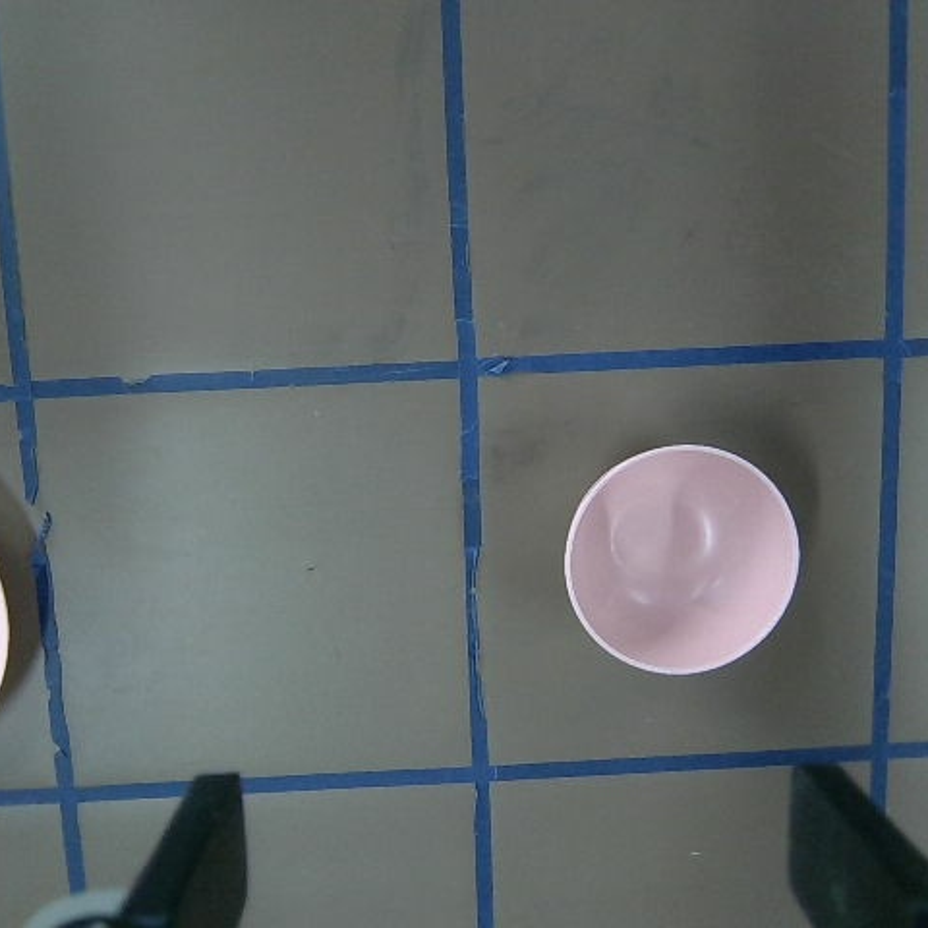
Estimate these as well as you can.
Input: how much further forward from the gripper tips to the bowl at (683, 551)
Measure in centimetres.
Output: 34.8 cm
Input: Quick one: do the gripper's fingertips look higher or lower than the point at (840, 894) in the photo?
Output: higher
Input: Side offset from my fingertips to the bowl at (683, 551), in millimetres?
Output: right 120 mm
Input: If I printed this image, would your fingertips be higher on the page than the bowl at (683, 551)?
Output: no
